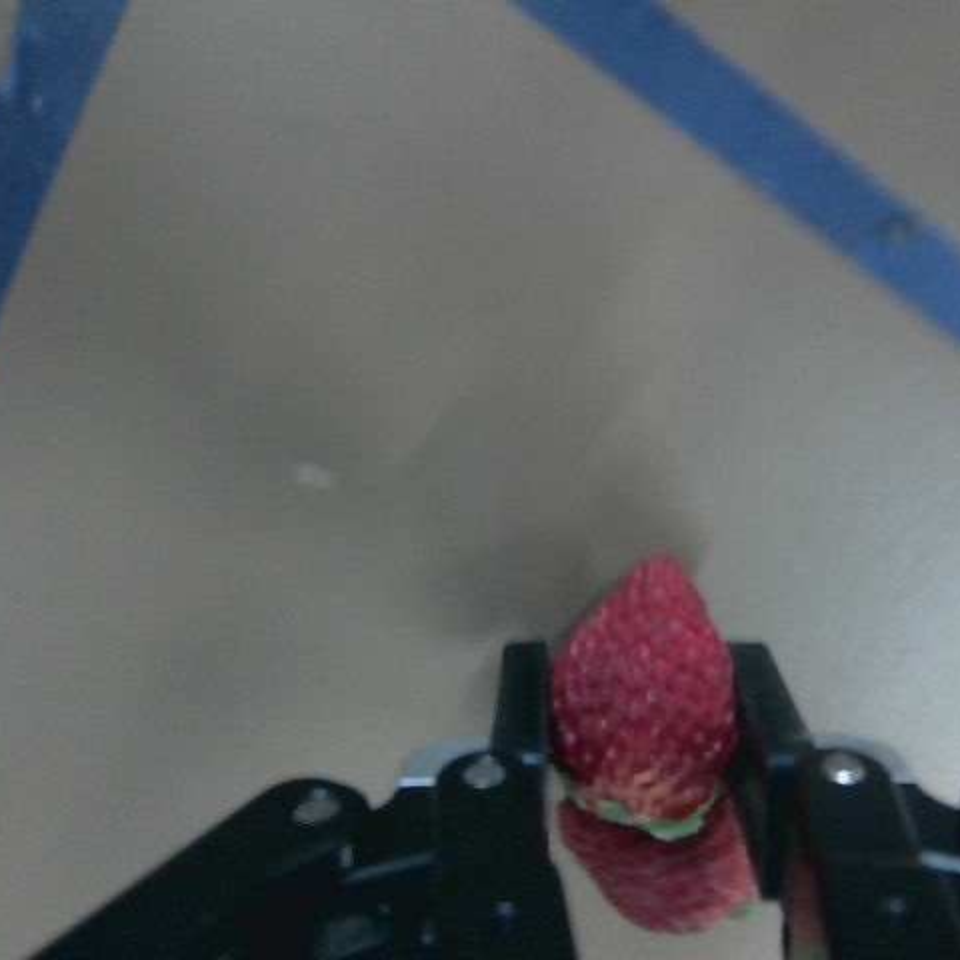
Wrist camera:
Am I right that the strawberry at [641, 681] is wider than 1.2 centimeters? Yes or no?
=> Yes.
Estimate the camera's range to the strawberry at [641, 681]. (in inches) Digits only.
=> 5
